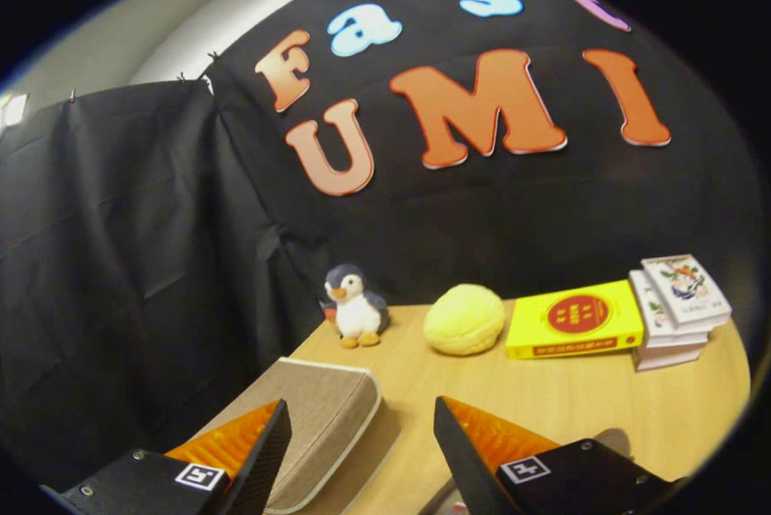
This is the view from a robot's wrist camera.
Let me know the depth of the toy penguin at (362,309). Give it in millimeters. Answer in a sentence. From the lens, the toy penguin at (362,309) is about 717 mm away.
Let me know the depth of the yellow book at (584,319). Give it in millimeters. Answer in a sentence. From the lens, the yellow book at (584,319) is about 443 mm away.
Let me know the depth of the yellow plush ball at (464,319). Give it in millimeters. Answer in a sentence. From the lens, the yellow plush ball at (464,319) is about 541 mm away.
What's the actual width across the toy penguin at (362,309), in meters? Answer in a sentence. The real width of the toy penguin at (362,309) is roughly 0.118 m.
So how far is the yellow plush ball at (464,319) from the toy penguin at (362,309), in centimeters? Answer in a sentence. The distance from the yellow plush ball at (464,319) to the toy penguin at (362,309) is 26.5 cm.
